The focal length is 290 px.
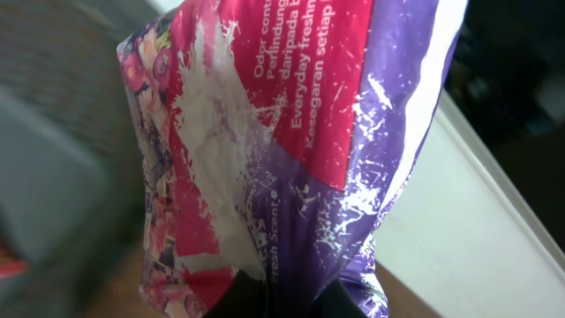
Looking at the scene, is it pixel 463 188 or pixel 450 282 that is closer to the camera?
pixel 463 188

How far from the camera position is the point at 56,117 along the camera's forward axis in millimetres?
388

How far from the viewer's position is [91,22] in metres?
0.48

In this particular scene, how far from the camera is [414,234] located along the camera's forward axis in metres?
0.68

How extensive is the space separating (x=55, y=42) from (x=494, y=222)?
84.3 cm

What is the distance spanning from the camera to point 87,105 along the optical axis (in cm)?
43.0

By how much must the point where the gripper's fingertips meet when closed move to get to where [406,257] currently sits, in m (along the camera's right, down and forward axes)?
(0.321, 0.224, 0.655)

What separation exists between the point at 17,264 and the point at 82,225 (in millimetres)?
77

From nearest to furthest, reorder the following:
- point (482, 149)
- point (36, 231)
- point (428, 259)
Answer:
1. point (36, 231)
2. point (482, 149)
3. point (428, 259)

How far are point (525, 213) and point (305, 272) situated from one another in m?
0.68

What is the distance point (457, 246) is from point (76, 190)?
756 millimetres

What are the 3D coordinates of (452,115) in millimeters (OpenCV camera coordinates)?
(274, -72, 465)

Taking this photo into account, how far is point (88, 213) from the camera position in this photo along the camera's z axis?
38.8 centimetres

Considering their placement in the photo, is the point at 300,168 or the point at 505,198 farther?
the point at 505,198

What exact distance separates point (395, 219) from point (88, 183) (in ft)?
1.97

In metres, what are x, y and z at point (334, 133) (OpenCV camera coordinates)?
(0.011, -0.006, 0.066)

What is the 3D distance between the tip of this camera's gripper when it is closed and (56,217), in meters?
0.39

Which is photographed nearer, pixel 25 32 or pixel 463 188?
pixel 25 32

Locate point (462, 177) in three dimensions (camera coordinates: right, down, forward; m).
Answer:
(0.328, 0.033, 0.527)

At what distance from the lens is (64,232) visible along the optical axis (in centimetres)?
35.8

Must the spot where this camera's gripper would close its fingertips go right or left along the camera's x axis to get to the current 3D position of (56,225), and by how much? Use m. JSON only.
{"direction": "left", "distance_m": 0.281}

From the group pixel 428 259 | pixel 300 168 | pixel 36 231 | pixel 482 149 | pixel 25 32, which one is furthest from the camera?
pixel 428 259

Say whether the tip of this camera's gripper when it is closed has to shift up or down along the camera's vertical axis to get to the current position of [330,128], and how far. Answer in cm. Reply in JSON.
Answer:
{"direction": "up", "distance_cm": 4.1}

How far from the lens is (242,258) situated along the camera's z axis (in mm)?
81

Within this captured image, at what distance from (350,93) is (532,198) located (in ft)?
2.30

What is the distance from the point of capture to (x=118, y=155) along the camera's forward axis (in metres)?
0.44

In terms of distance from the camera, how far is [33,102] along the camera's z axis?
0.38 metres
